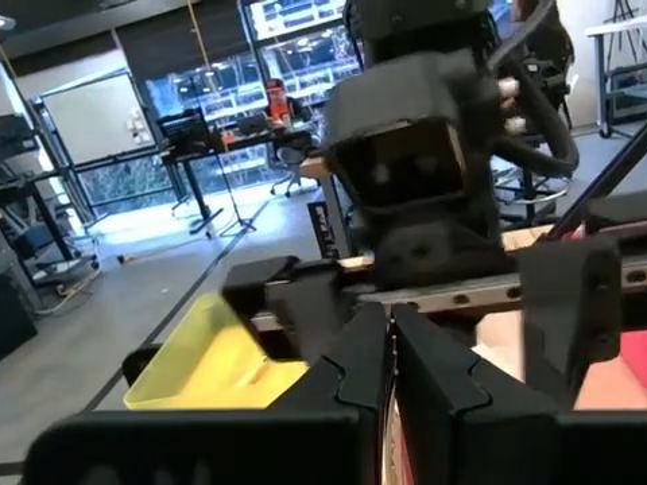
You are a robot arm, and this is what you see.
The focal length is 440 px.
> Less than 1.4 m from the camera: is that where pixel (19, 372) is? (Y/N)
N
> What's farther from the viewpoint: pixel (231, 175) or pixel (173, 298)?
pixel (231, 175)
> For this image, determine the depth of pixel (123, 30). Use m. Just the number.
4.45
